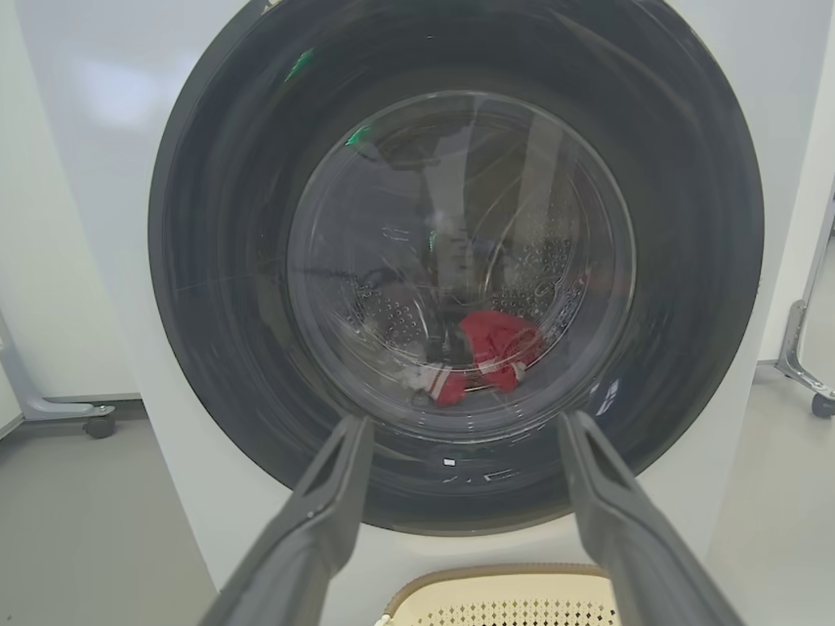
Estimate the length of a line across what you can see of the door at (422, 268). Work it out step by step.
Real span ≈ 44.3 cm
Edges: (151, 268), (760, 268)
Span in the image = 760 − 151 = 609 px
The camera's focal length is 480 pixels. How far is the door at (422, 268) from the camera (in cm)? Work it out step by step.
Distance = focal length × real span / span in the image = 480 × 44.3 / 609 = 34.9 cm
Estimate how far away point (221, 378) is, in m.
0.363
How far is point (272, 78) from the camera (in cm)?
28.7
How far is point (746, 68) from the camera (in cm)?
34.2
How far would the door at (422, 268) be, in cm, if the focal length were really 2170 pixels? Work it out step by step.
Distance = focal length × real span / span in the image = 2170 × 44.3 / 609 = 157.9 cm
